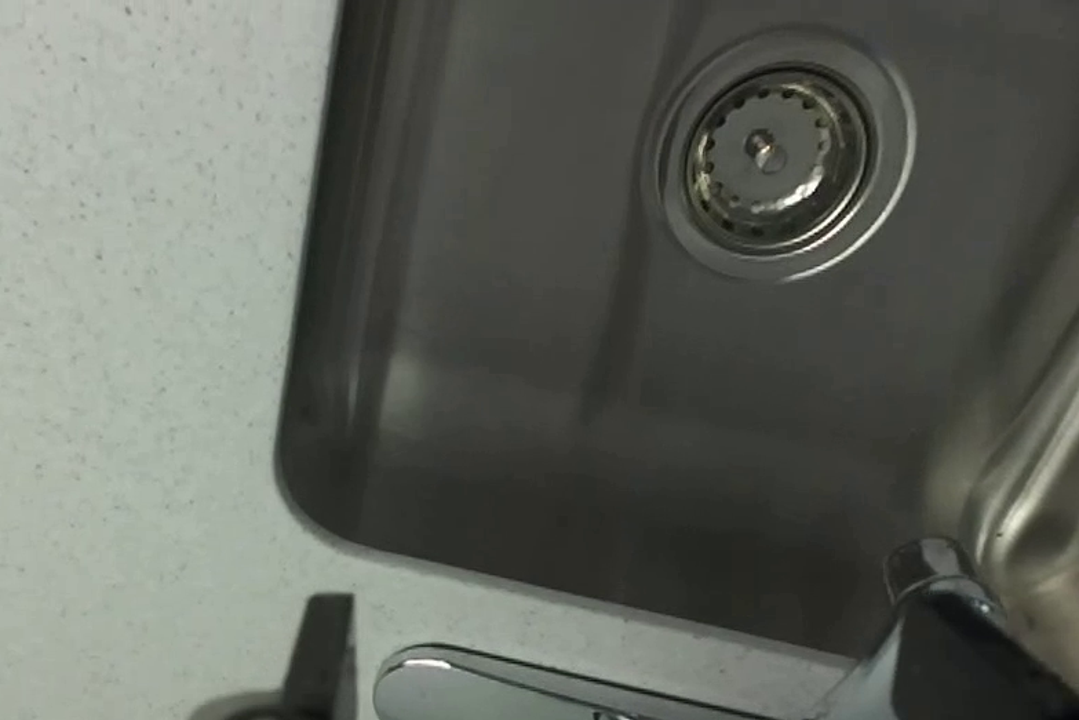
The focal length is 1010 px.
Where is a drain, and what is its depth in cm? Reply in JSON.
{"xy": [787, 134], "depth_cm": 47.8}
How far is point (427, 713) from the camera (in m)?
0.46
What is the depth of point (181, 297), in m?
0.37
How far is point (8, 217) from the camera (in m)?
0.36
